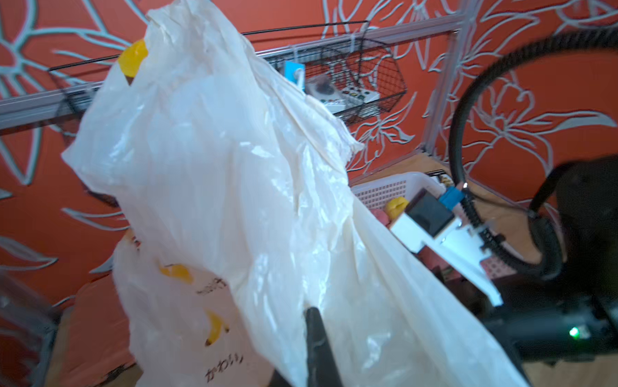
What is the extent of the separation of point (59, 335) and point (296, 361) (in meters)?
0.678

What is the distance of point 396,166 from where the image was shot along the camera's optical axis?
2.743 ft

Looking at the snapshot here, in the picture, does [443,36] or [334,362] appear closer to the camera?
[334,362]

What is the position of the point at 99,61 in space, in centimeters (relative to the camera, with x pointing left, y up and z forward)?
(30.2, 17.8, 32.4)

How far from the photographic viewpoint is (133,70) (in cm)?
15.2

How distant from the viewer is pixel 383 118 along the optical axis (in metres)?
0.742

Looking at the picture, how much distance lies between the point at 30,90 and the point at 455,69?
99.5 centimetres

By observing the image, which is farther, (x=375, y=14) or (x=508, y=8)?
(x=508, y=8)

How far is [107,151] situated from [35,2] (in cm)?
32.1

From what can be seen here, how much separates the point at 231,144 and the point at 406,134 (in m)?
0.847

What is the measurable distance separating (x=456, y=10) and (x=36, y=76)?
934 millimetres

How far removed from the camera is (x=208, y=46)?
0.457 feet

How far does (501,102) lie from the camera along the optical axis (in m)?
0.678

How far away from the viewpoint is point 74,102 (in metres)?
0.322

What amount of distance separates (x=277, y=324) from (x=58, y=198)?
20.29 inches

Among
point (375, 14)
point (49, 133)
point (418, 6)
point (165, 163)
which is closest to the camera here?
point (165, 163)

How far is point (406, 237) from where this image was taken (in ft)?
0.670

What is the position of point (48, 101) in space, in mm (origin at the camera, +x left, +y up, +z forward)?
(358, 118, 310)

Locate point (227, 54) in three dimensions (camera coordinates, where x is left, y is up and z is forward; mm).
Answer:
(49, 78, 137)

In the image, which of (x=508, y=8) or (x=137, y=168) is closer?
(x=137, y=168)

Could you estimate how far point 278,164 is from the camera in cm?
11.4

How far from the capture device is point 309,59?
48.8 centimetres

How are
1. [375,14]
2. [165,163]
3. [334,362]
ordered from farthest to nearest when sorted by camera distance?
[375,14] > [165,163] > [334,362]
